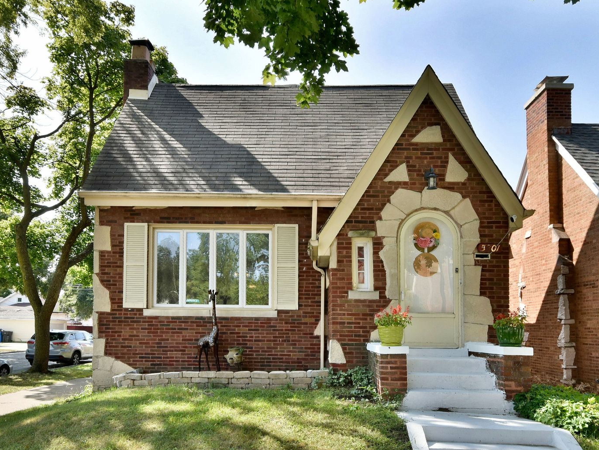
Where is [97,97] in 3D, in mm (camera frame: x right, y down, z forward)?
(-7023, -4435, 18593)

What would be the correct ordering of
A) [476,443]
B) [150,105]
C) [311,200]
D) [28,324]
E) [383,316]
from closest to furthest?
[476,443] → [383,316] → [311,200] → [150,105] → [28,324]

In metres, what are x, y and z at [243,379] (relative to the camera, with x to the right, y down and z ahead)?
(-0.93, 2.56, 8.95)

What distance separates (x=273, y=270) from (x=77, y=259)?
36.6 ft

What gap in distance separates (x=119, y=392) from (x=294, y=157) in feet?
18.4

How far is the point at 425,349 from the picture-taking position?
340 inches

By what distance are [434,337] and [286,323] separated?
2.78 m

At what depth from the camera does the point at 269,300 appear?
33.6 ft

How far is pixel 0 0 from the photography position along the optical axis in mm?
10022

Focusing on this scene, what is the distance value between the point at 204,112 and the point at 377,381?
7.90 metres

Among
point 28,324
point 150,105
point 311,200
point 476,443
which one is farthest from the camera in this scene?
point 28,324

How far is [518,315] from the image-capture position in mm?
8029

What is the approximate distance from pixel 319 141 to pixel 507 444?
7.33m

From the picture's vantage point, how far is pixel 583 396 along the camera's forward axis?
7.49 metres

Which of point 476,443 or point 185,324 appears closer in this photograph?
point 476,443

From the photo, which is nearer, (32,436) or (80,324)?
(32,436)

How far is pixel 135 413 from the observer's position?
6894 millimetres

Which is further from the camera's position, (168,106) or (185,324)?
(168,106)

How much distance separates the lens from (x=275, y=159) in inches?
439

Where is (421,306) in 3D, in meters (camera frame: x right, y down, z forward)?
(2.01, 1.34, 8.89)

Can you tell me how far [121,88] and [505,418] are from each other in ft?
51.1

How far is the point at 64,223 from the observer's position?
2151 centimetres

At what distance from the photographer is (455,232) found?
8.86 m
